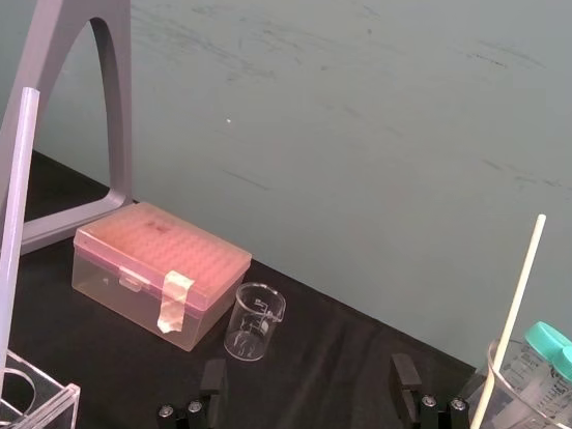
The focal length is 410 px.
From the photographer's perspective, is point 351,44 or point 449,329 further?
point 449,329

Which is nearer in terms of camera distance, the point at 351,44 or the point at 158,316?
the point at 158,316

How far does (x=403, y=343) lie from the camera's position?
1.307 ft

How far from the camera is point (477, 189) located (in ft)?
2.02

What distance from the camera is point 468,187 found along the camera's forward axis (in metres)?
0.62

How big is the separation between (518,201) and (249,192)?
0.43 metres

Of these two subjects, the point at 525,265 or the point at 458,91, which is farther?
the point at 458,91

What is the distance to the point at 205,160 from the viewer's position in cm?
74.8

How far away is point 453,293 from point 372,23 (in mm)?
444

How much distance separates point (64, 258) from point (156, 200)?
469 millimetres

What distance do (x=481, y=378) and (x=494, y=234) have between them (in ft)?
1.37

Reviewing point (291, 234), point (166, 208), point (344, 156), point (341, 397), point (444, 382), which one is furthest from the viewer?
point (166, 208)

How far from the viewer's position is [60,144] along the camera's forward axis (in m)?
0.83

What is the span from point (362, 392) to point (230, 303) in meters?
0.13

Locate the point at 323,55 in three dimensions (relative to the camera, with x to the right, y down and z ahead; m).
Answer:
(0.058, -0.244, 0.631)

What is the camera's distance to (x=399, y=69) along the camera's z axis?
60.3 cm

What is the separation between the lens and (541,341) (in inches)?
10.13

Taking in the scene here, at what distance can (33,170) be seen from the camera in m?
0.47

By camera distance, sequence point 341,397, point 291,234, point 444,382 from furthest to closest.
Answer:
point 291,234 > point 444,382 > point 341,397

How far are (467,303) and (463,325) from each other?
44 millimetres

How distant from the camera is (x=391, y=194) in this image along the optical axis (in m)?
0.66

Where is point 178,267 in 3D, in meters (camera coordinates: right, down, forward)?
(-0.081, 0.040, 0.308)

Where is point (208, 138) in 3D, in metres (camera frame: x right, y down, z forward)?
(-0.138, -0.136, 0.732)
